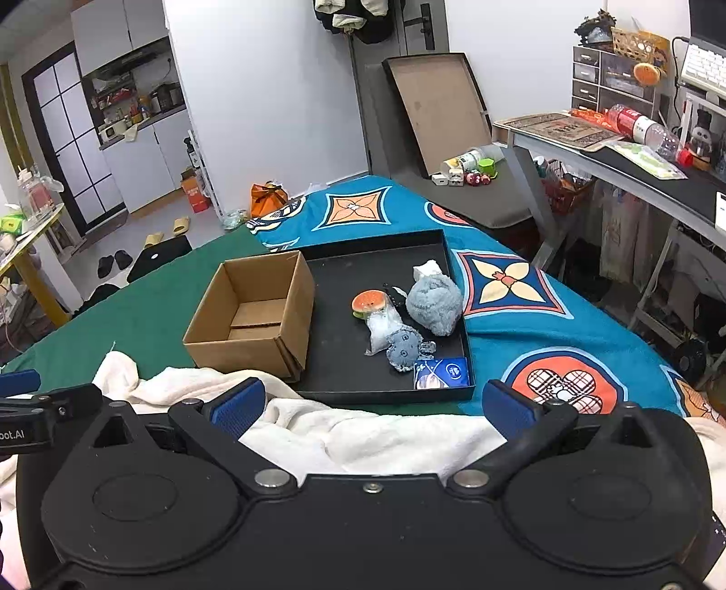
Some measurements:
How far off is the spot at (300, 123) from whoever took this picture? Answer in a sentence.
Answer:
I'd estimate 166.2 cm.
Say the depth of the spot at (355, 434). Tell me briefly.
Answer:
36.6 cm from the camera.
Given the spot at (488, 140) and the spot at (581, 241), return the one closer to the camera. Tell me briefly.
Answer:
The spot at (581, 241), it seems.
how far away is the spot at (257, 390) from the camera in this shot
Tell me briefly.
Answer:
About 11.7 cm.
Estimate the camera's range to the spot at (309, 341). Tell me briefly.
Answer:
Roughly 53.1 cm from the viewpoint.
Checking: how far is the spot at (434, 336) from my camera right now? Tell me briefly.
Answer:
Roughly 49.8 cm from the viewpoint.
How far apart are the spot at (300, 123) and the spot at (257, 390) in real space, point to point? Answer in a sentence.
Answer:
It's about 187.3 cm.
